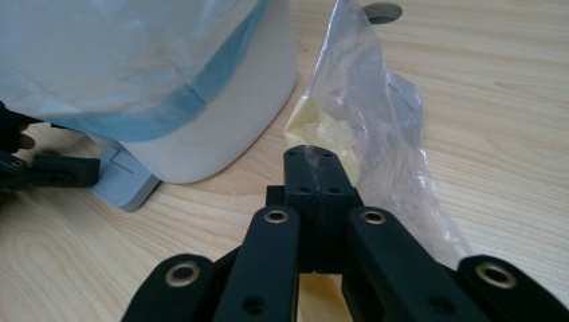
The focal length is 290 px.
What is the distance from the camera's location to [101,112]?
150mm

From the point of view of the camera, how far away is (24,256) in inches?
8.46

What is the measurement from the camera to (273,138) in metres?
0.239

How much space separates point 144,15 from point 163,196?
143 mm

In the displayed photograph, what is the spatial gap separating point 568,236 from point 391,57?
19.0 centimetres

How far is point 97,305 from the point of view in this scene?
18.2 cm

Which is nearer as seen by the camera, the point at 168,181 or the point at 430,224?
the point at 430,224

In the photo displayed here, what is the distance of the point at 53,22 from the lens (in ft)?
0.352

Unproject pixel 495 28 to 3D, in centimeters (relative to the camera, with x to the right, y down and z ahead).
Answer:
(19.9, -12.4, 27.2)

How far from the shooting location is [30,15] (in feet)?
0.342

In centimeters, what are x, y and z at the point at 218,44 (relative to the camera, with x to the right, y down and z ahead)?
(-3.3, -5.9, 14.8)

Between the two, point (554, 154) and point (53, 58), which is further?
point (554, 154)

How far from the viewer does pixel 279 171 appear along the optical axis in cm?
21.8

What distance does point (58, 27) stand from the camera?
0.357ft

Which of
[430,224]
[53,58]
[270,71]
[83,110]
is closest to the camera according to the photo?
[53,58]

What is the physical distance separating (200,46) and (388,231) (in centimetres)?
11.9

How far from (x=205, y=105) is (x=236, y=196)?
2.77 inches
